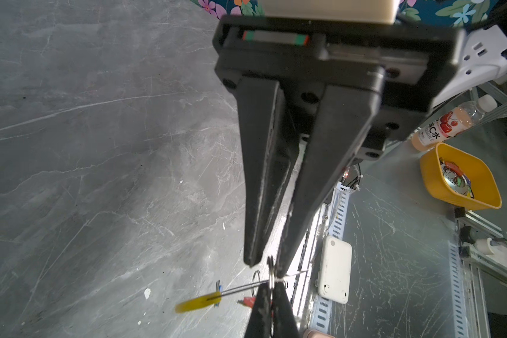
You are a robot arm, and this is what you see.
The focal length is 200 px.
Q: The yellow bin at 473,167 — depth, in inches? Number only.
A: 25.7
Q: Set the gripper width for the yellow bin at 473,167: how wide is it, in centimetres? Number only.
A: 25.7
